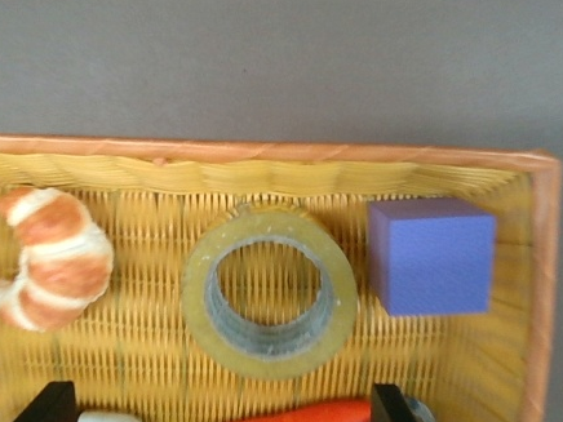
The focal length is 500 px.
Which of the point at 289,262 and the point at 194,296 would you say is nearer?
the point at 194,296

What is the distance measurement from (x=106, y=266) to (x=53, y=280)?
0.034 metres

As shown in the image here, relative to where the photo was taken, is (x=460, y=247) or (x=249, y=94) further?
(x=249, y=94)

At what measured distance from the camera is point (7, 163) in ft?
0.991

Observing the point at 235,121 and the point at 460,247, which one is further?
the point at 235,121

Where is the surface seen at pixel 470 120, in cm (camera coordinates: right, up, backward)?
(12.9, 6.2, -35.2)

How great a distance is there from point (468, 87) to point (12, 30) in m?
0.311

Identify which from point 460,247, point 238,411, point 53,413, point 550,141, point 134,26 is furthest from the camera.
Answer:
point 238,411

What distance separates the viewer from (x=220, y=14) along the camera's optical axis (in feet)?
1.093

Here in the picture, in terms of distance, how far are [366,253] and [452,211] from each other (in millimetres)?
73

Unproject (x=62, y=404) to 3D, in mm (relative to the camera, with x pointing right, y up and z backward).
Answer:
(-62, -55, -136)

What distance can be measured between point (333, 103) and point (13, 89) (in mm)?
221

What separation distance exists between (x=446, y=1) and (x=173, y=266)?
25.9 centimetres

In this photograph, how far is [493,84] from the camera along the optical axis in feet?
1.141

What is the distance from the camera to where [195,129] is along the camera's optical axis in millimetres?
346

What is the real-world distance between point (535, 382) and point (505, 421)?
3.9cm

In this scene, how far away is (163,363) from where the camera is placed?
0.370 m

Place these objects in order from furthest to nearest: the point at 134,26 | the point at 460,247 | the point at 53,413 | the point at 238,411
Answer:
1. the point at 238,411
2. the point at 134,26
3. the point at 460,247
4. the point at 53,413

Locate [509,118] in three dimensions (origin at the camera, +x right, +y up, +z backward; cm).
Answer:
(15.6, 6.4, -35.2)

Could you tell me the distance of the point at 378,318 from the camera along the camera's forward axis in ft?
1.210

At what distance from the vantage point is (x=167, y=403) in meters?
0.376

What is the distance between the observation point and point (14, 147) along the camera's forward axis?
0.935ft

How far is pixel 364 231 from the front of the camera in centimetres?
35.9
